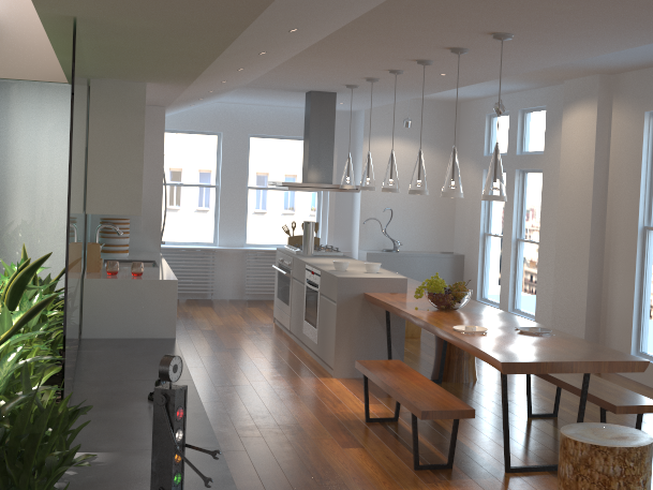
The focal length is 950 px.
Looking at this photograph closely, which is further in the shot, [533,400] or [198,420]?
[533,400]

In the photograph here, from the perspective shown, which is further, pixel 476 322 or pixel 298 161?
pixel 298 161

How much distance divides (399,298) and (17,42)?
3534 mm

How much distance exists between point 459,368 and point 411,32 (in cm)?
316

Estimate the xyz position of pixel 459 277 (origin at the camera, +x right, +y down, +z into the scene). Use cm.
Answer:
(171, 41, 1215)

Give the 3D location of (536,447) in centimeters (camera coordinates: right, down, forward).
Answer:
(132, 127, 592)

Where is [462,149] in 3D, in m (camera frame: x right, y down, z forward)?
(1.78, -1.25, 12.31)

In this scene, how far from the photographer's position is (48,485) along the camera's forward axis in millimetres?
3478

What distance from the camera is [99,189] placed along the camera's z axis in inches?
278

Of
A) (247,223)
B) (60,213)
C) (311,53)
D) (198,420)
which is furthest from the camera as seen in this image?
(247,223)

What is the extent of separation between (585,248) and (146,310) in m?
4.09

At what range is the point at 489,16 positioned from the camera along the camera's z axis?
16.4ft

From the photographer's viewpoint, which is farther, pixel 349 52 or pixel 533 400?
pixel 533 400

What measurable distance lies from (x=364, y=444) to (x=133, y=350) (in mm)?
1853

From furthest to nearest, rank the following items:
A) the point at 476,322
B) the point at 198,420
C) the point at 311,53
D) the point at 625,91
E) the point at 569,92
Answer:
the point at 569,92
the point at 625,91
the point at 311,53
the point at 476,322
the point at 198,420

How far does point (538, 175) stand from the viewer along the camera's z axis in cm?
1033

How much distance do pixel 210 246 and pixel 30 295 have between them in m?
6.41

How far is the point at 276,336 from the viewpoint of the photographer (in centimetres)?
976

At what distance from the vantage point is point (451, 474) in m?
5.33

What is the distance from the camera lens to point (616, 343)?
8429mm

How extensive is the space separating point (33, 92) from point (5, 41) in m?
0.43

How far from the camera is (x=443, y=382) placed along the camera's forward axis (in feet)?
25.5

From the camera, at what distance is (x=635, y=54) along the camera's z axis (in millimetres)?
7233
